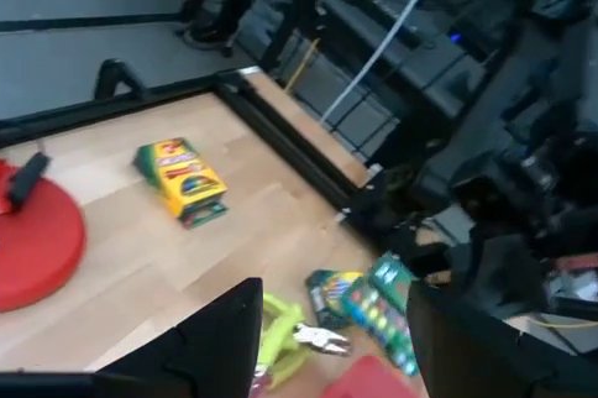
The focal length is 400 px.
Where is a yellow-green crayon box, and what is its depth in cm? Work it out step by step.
Location: (171, 165)
Edges: (152, 143), (213, 216)
Span in pixels = sqrt((213 - 152)**2 + (216 - 143)**2) = 95 px
True span ~ 11.9 cm
Depth = focal length * true span / span in pixels = 400 * 11.9 / 95 = 50.1 cm
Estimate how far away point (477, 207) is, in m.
0.322
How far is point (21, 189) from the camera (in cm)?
35.0
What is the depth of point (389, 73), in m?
0.900
